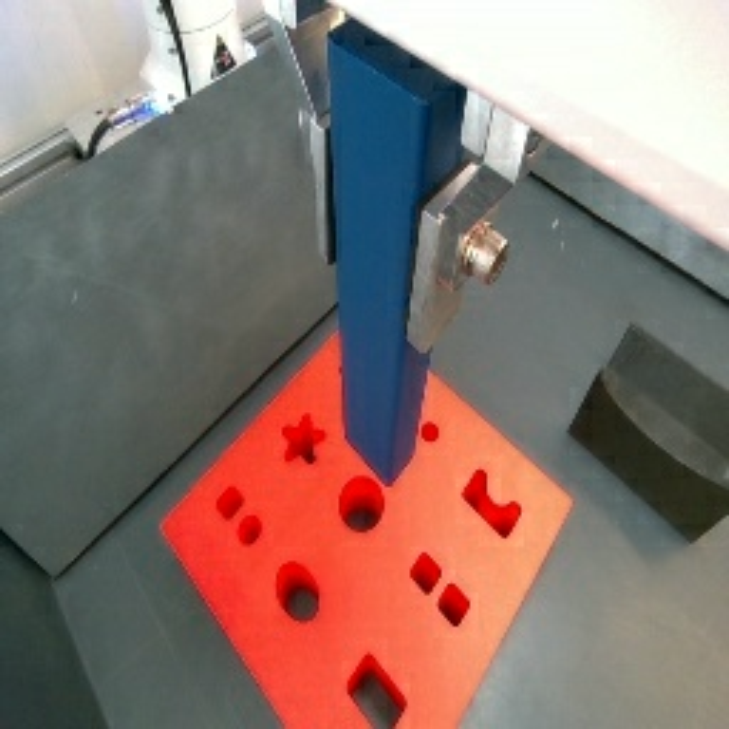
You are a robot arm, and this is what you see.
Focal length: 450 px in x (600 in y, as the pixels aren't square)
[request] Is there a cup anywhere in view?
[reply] No, there's no cup in view.
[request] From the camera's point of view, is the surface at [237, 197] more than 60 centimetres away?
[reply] no
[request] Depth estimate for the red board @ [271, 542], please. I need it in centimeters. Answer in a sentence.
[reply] The range from the camera to the red board @ [271, 542] is 33.5 centimetres.
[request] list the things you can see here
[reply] A blue bar, metal gripper jaws, a red board with holes, a dark curved block, grey panels, and a white machine with cabling in the back.
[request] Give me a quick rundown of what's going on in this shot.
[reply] A metal gripper is holding a long blue bar upright over a red board with variously shaped cutouts. A dark block with a curved face sits off to the right on a grey surface. There's a grey panel on the left, with a white machine and some cabling behind it.
